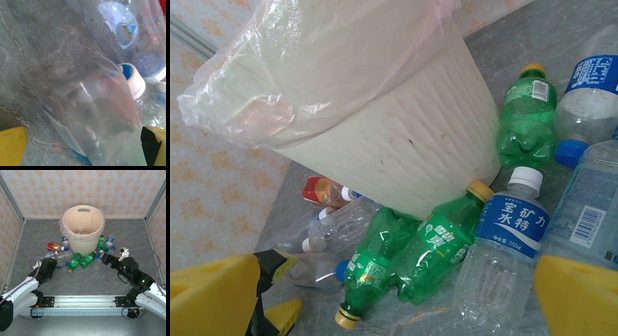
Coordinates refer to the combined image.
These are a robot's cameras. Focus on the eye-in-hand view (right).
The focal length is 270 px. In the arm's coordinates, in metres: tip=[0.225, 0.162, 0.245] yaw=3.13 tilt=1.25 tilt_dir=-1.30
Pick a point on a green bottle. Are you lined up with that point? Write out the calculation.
Green bottle: pixel (527, 118)
Spot straight below the gripper: (552, 333)
Offset right in the picture ≈ 0.044 m (as if seen from straight overhead; perspective puts the point's pixel left of the landing spot)
Offset up in the picture ≈ 0.202 m
Picture right, in the arm's axes = (cos(yaw), sin(yaw)) = (cos(3.13), sin(3.13)) = (-1.000, 0.012)
Picture up, in the arm's axes = (-sin(yaw), cos(yaw)) = (-0.012, -1.000)
Move = offset right × picture right + offset up × picture up = 0.044 × (-1.000, 0.012) + 0.202 × (-0.012, -1.000) = (-0.046, -0.201) m
Goal = tip + move = (0.225, 0.162) + (-0.046, -0.201) = (0.179, -0.039) m
Distance to move = √((-0.046)² + (-0.201)²) = 0.206 m
Lined up (within 0.02 m)? 0.206 ≥ 0.02, so no
